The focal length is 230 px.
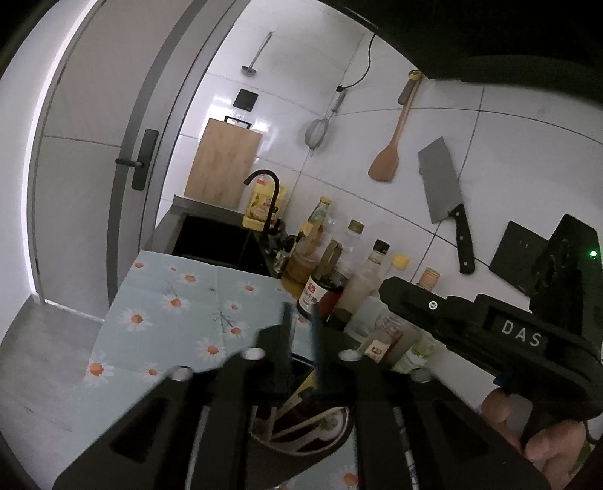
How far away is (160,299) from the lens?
39.5cm

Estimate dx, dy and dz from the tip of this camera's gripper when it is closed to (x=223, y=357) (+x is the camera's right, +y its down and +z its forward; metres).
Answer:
(-0.133, 0.141, 0.216)

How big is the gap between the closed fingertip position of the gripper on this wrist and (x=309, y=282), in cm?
43.5

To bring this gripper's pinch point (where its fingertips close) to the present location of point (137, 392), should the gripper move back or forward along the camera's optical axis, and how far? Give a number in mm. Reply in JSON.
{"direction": "forward", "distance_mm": 78}

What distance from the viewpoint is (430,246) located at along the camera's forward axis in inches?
16.20

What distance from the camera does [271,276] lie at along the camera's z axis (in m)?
0.702

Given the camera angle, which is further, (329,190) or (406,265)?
(329,190)

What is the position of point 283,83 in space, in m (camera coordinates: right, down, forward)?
(-0.089, -0.760, 0.852)

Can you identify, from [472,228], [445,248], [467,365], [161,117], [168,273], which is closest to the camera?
[467,365]

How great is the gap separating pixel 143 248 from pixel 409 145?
0.746 meters

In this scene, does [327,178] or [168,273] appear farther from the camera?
[327,178]

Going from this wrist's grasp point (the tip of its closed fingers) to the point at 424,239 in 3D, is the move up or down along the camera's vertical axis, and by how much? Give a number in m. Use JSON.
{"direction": "up", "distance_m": 0.061}

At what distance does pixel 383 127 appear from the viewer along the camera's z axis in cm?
59.9

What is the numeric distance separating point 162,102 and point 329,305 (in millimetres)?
1050

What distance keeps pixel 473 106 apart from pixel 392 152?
258mm

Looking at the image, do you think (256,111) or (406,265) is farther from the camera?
(256,111)

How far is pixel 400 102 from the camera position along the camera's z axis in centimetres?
50.1

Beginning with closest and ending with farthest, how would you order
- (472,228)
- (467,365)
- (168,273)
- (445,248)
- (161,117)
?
(467,365), (472,228), (445,248), (168,273), (161,117)

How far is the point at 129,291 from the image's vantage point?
365 mm

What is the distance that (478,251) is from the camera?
315mm

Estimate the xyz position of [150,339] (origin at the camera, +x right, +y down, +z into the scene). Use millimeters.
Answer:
(-249, 142, 303)

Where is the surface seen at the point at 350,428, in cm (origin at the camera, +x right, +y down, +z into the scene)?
(3.7, 13.7, 14.1)

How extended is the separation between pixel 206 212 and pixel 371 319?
0.836m

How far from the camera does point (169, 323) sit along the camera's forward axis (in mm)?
356

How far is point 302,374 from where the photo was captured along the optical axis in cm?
19.5

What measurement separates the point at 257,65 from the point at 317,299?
999 millimetres

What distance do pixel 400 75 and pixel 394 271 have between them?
645mm
